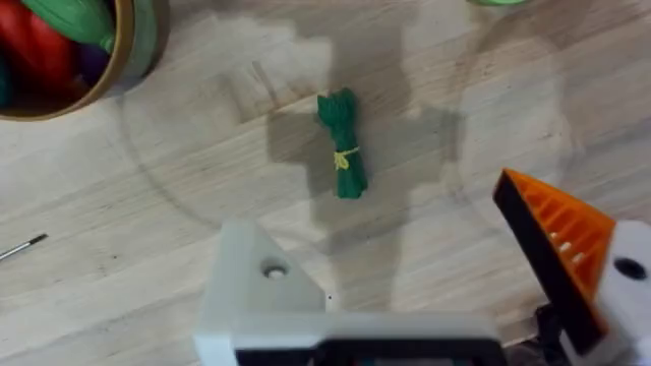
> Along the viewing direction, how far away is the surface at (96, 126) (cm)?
34.3cm
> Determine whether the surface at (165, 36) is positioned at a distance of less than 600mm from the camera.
yes
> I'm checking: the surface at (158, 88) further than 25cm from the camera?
yes
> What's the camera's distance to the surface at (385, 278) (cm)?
39.1cm
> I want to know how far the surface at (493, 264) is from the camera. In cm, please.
39.3cm
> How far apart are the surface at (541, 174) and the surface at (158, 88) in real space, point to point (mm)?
380mm
